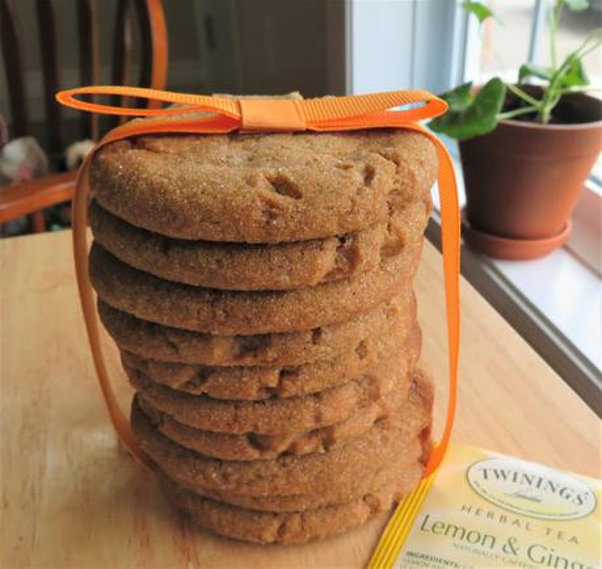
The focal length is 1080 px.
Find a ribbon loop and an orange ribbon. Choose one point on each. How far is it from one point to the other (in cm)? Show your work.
Ribbon loop: pixel (272, 109), depth ~ 28.2 cm
Orange ribbon: pixel (269, 121), depth ~ 27.9 cm
Difference in the image plane ~ 0.4 cm
Depth difference = 28.2 - 27.9 = 0.3 cm
Distance = sqrt(difference in the image plane**2 + depth difference**2) = sqrt(0.4**2 + 0.3**2) = 0.5 cm
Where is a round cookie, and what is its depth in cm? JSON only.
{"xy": [261, 184], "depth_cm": 25.6}
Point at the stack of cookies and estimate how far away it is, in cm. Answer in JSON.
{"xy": [270, 319], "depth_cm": 26.0}
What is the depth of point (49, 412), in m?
0.355
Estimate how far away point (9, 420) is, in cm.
35.1
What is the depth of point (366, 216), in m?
0.257
